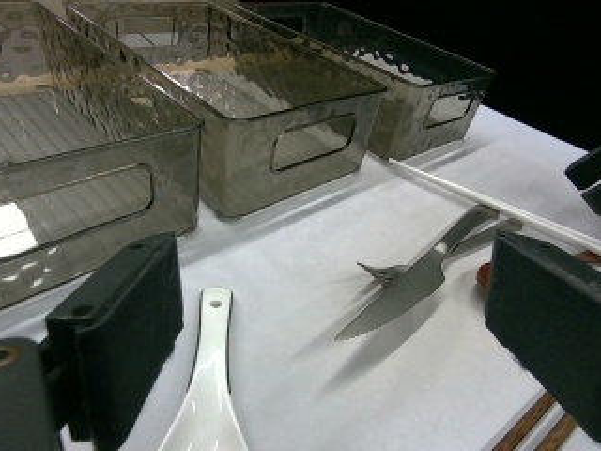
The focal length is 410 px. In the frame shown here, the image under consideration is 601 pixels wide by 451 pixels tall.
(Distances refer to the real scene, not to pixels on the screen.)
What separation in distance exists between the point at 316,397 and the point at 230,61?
0.415 meters

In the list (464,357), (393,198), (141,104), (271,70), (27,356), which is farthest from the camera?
(271,70)

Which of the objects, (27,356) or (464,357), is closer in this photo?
(27,356)

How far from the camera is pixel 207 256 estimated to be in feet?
0.829

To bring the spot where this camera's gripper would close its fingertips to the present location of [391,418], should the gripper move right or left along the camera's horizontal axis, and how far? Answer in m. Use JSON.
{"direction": "right", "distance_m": 0.033}

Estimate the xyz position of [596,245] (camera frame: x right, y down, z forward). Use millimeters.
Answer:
(240, 16, 327)

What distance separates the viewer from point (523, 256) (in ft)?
0.274

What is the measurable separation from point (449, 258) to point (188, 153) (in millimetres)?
192

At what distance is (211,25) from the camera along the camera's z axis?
1.536 feet

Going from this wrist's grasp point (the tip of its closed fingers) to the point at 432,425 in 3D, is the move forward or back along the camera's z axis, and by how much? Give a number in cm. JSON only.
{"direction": "forward", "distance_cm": 7.8}

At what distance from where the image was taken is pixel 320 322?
228 millimetres

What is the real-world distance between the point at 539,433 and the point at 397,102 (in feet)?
0.860

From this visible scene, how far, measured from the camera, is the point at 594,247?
326mm

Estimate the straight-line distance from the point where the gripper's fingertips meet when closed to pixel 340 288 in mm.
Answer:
142

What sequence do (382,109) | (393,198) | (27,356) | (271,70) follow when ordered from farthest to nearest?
1. (271,70)
2. (382,109)
3. (393,198)
4. (27,356)

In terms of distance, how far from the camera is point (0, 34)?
0.347 meters

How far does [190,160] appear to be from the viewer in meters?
0.229

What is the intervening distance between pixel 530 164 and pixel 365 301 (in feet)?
1.022

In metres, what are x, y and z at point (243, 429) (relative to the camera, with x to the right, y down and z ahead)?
(-0.025, 0.088, 0.175)

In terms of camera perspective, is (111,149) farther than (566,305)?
Yes

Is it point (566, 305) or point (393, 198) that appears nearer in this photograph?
point (566, 305)

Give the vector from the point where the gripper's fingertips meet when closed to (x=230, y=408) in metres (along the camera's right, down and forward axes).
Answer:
(-0.040, 0.070, 0.059)

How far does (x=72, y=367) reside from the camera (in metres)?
0.064

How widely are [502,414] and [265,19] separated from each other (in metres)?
0.414

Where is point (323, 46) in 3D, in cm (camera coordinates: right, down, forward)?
(2.3, -17.1, 38.8)

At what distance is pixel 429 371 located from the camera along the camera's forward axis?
215mm
